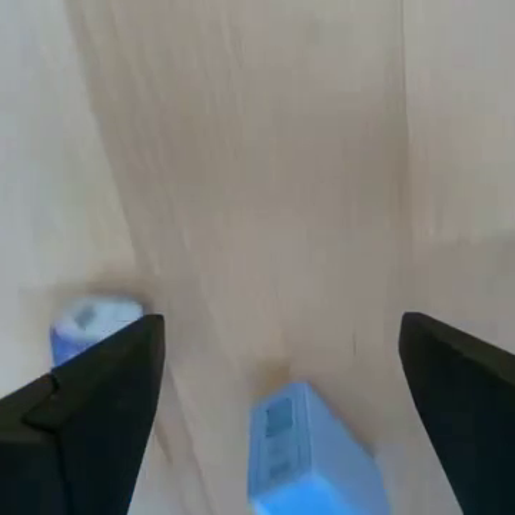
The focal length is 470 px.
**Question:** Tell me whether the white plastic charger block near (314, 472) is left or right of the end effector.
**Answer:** right

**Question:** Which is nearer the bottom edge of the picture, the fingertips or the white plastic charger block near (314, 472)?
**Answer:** the white plastic charger block near (314, 472)

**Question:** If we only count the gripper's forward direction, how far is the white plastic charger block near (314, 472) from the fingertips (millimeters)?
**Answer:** about 11 mm

